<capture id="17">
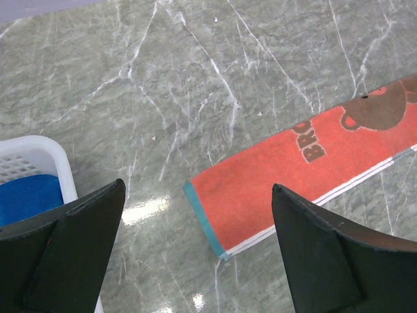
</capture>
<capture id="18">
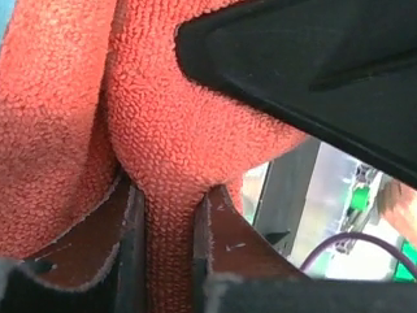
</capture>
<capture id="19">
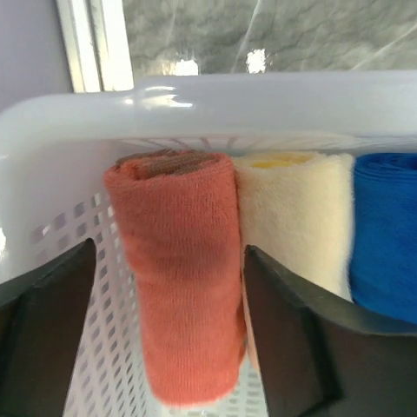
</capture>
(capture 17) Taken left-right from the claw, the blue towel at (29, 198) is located 20 cm to the left.
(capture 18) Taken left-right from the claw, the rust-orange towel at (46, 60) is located 2 cm to the left.
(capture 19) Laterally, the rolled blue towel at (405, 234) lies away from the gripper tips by 10 cm to the right.
